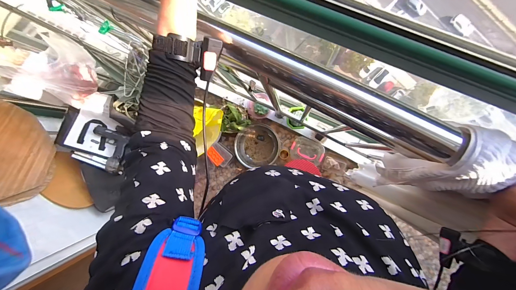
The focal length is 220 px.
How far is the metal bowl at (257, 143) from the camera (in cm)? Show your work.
Opposite edges: (233, 145), (280, 145)
Actual span ≈ 30.9 cm
Span in pixels = 280 - 233 = 47 px
Depth = focal length * actual span / span in pixels = 220 * 30.9 / 47 = 144.6 cm
